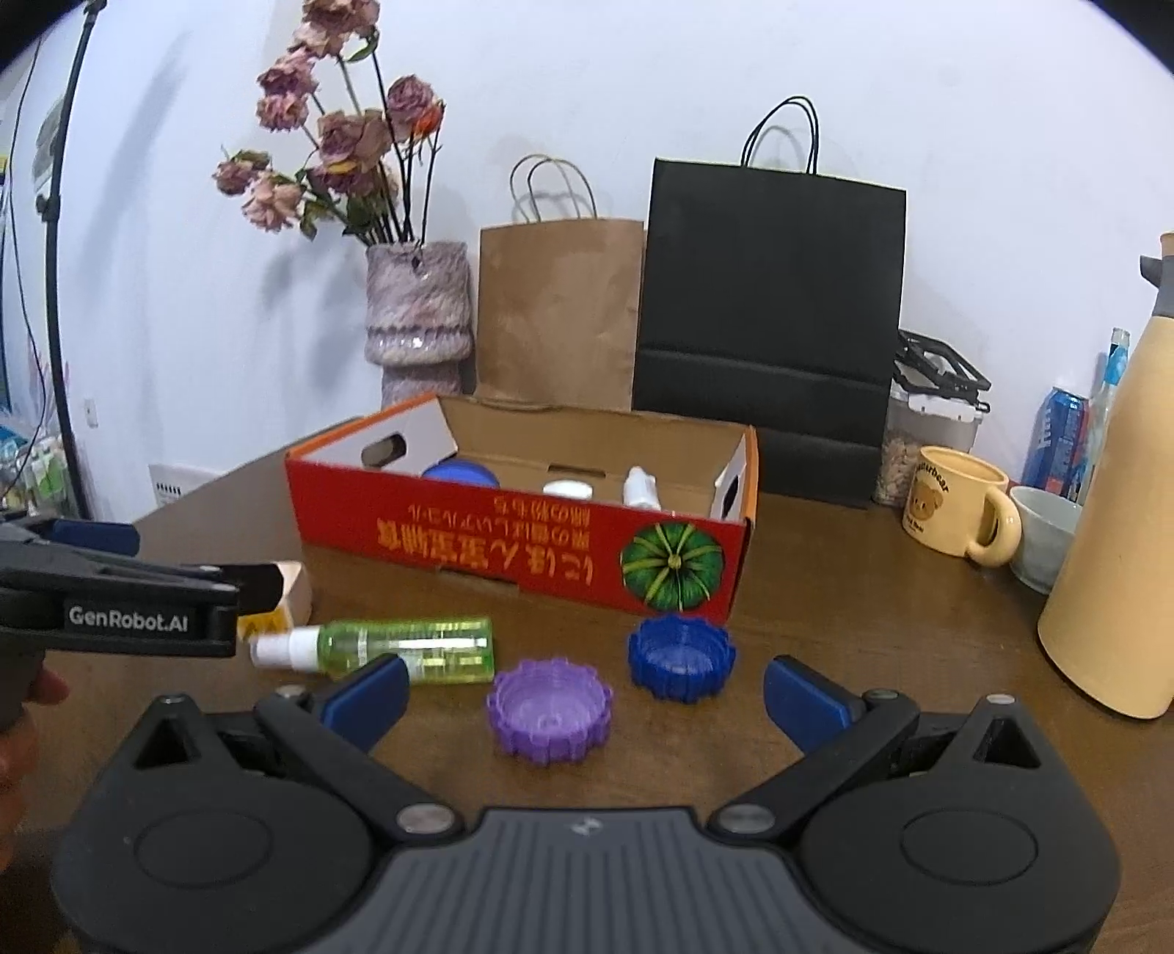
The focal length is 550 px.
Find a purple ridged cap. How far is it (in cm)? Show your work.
Location: (551, 705)
Endpoints: (487, 716), (611, 706)
Span in pixels = √((611 − 487)² + (716 − 706)²) = 124 px
Physical span ≈ 5.3 cm
Depth = focal length × physical span / span in pixels = 550 × 5.3 / 124 = 23.5 cm
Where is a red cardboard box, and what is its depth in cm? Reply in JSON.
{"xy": [514, 544], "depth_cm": 32.9}
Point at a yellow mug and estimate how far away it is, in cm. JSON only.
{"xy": [954, 514], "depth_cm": 40.3}
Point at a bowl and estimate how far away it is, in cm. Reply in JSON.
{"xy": [1046, 536], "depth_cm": 33.2}
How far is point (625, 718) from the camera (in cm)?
24.7
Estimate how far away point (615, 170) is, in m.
0.542
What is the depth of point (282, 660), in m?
0.240
